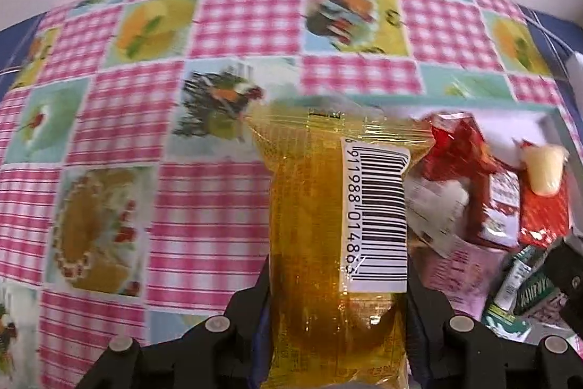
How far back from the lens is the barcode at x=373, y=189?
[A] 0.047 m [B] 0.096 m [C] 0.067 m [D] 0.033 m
[B]

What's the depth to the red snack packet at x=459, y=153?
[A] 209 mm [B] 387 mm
[A]

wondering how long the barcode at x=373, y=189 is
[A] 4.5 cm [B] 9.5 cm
[A]

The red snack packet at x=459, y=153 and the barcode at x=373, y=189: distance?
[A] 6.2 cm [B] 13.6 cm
[B]

